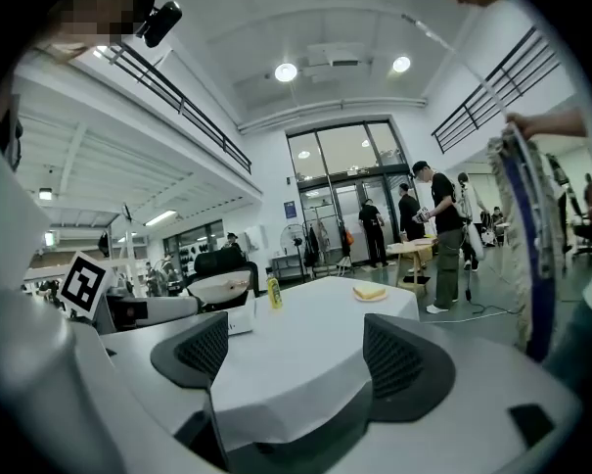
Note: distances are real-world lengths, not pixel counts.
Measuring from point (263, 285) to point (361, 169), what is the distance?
4.250 meters

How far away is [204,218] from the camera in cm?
438.4

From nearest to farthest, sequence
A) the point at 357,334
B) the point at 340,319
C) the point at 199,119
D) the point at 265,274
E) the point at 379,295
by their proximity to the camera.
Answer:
1. the point at 357,334
2. the point at 340,319
3. the point at 379,295
4. the point at 199,119
5. the point at 265,274

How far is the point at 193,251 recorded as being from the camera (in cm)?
476.4

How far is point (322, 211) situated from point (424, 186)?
3148 mm

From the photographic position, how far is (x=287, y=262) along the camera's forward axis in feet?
12.639

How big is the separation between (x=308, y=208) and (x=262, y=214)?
132.3 cm

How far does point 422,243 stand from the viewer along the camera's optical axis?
4.535 feet

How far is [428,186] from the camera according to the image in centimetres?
338.5

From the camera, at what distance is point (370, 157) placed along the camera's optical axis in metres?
3.994

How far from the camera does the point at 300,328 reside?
469mm

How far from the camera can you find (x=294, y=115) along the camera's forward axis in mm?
3694

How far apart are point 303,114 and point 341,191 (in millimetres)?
2600

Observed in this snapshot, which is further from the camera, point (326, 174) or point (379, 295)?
point (326, 174)

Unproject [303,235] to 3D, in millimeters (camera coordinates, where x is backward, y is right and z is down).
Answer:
(-3852, 203, -37)

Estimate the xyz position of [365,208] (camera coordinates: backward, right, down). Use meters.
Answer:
(-3.653, 1.822, -0.764)

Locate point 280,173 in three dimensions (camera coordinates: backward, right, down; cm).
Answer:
(-405.5, -44.7, -181.1)

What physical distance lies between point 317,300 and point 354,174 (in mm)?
4181

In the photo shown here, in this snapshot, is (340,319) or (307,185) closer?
(340,319)

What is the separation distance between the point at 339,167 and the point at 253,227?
302.8 centimetres

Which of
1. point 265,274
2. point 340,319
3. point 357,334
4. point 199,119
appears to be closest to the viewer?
point 357,334

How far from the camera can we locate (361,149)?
4.043 meters

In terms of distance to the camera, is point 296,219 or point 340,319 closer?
point 340,319
